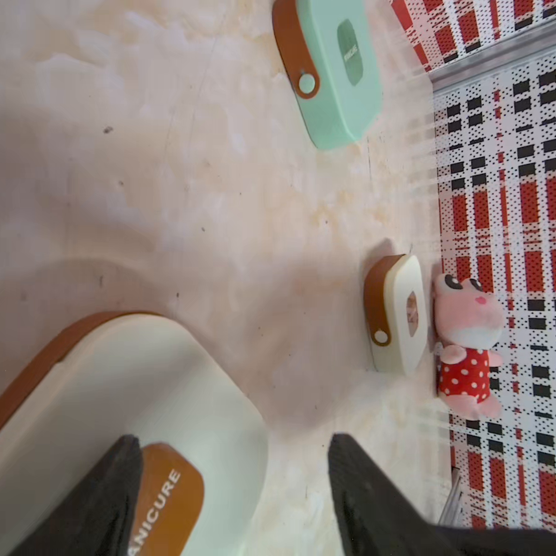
Prompt: Does the end effector need a leftward or rightward shift to align with the mint green case at x=332, y=106?
Response: Right

Prompt: What's the remaining forward stroke to the mint green case at x=332, y=106 in centimetres?
Response: Approx. 18.0cm

Prompt: Report the mint green case at x=332, y=106's offset above or below the gripper's aim line in the end effector's frame. Report lengths in centimetres.
Response: 8.8cm up

